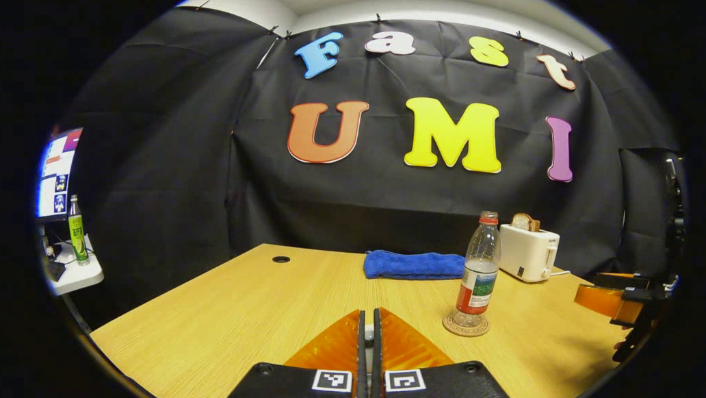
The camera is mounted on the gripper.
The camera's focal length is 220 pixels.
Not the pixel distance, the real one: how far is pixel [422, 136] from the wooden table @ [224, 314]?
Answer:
74.9 cm
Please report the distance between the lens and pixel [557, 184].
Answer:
53.3 cm
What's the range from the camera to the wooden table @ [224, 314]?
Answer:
25.4 cm
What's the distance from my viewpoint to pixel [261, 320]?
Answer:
26.3 cm
